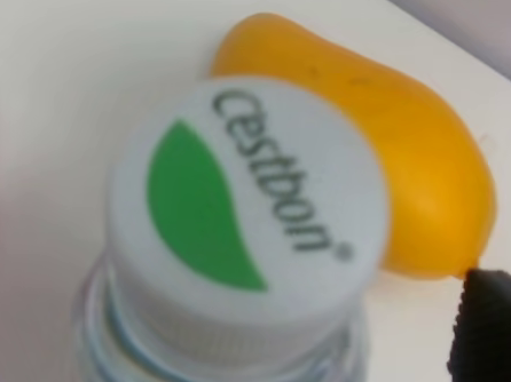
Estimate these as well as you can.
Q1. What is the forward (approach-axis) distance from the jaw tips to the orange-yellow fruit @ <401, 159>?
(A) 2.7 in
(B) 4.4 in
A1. (B)

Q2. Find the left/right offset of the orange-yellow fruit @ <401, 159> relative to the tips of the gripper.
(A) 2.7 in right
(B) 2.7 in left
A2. (A)

